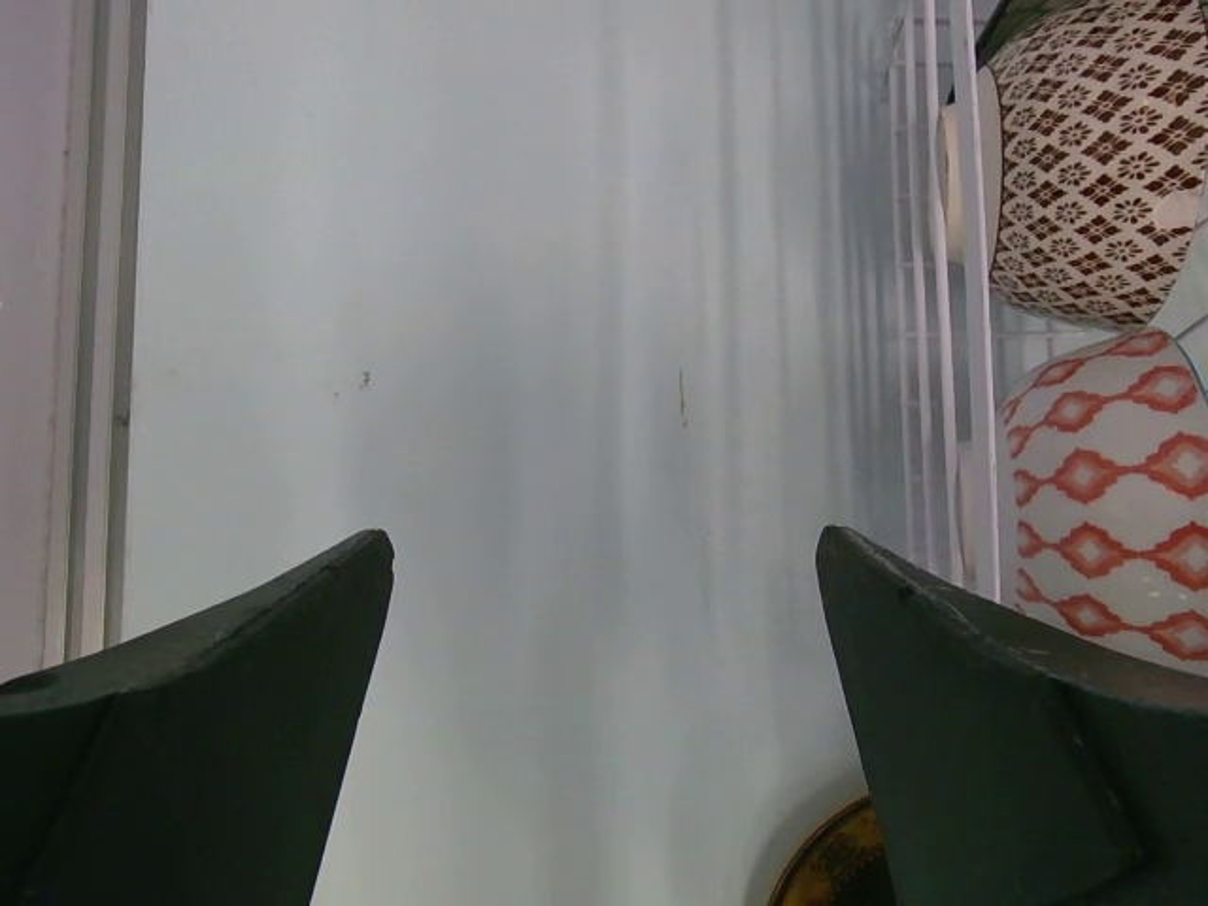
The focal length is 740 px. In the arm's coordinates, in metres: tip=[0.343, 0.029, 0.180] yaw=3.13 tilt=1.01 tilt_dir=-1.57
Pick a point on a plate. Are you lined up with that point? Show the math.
Plate: at (837, 869)
Spot straight below the gripper: (611, 551)
Error right in the image ≈ 0.094 m
Error up in the image ≈ -0.132 m
Image right, in the arm's axes = (cos(yaw), sin(yaw)) = (cos(3.13), sin(3.13)) = (-1.000, 0.012)
Image up, in the arm's axes = (-sin(yaw), cos(yaw)) = (-0.012, -1.000)
Move = error right * image right + error up * image up = 0.094 * (-1.000, 0.012) + (-0.132) * (-0.012, -1.000) = (-0.092, 0.133) m
New position = tip + move = (0.343, 0.029) + (-0.092, 0.133) = (0.251, 0.162) m
Length of the move = sqrt((-0.092)^2 + 0.133^2) = 0.162 m
Lined up (within 0.02 m)? 0.162 >= 0.02, so no
